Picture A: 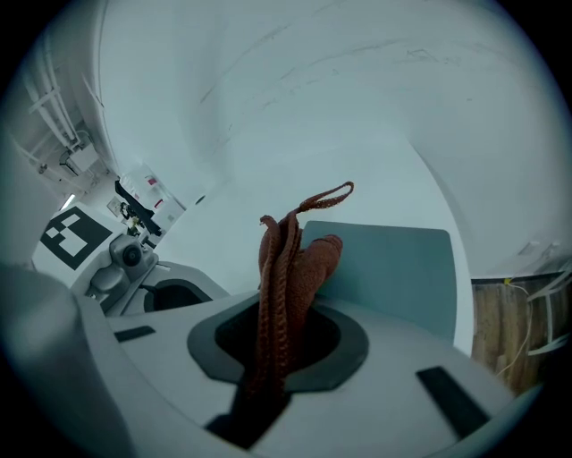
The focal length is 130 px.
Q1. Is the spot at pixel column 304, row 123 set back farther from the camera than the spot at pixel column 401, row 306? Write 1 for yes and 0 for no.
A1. 1

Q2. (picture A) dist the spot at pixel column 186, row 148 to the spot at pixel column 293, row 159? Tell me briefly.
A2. Around 0.547 m.

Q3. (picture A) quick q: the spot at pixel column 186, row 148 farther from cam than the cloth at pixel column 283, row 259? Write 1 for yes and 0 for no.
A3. 1

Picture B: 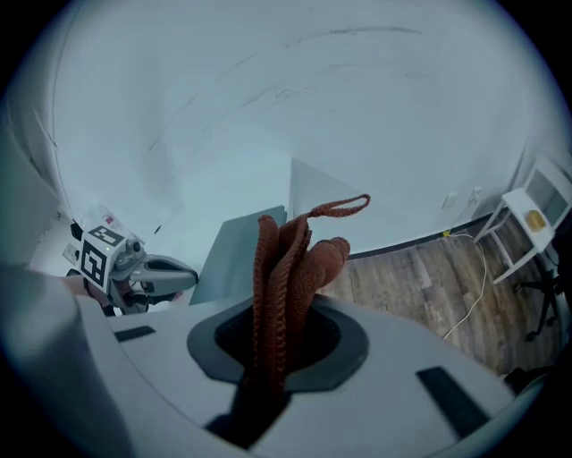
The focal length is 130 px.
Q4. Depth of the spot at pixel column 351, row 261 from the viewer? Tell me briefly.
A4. Looks like 0.840 m.

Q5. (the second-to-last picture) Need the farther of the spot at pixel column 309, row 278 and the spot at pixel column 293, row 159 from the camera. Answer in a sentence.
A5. I think the spot at pixel column 293, row 159.

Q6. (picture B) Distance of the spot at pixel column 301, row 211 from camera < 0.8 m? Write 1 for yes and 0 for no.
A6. 1

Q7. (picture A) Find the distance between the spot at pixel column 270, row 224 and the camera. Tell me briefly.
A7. About 0.100 m.

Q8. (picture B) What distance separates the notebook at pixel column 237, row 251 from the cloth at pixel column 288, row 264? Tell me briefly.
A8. Around 0.159 m.

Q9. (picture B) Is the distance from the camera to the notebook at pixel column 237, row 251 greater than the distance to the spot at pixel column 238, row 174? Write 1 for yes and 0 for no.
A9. 0

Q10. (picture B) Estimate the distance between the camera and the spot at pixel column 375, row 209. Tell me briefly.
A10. Depth: 0.549 m.

